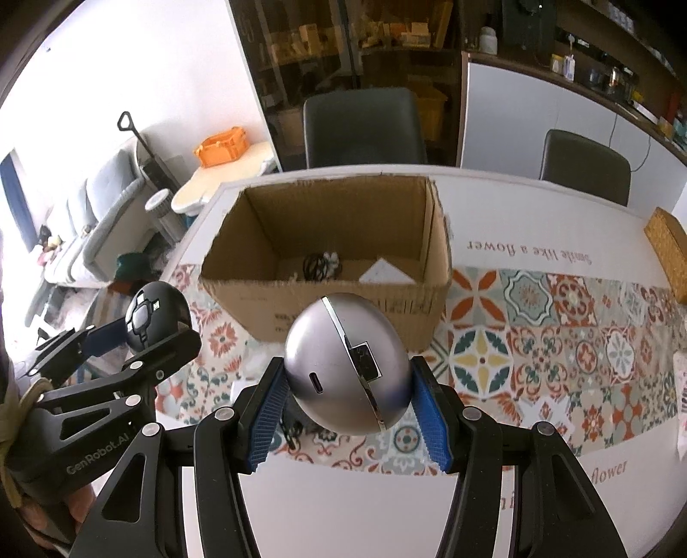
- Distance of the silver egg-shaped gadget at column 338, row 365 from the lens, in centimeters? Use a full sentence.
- The camera sees the silver egg-shaped gadget at column 338, row 365 at a depth of 10 centimetres.
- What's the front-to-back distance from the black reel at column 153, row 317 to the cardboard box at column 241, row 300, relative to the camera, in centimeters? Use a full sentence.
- From the camera, the cardboard box at column 241, row 300 is more distant than the black reel at column 153, row 317 by 12 centimetres.
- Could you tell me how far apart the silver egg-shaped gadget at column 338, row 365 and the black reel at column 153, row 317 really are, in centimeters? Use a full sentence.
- Between the silver egg-shaped gadget at column 338, row 365 and the black reel at column 153, row 317, the distance is 12 centimetres.
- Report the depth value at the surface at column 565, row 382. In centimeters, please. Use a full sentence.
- The z-distance from the camera to the surface at column 565, row 382 is 25 centimetres.
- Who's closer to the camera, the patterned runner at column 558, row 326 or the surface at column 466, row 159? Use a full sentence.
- Between the patterned runner at column 558, row 326 and the surface at column 466, row 159, the one that comes first in depth is the patterned runner at column 558, row 326.
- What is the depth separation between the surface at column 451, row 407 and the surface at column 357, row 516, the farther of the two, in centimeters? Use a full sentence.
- The depth gap between the surface at column 451, row 407 and the farther surface at column 357, row 516 is 14 centimetres.
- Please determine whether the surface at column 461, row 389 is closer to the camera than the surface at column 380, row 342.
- no
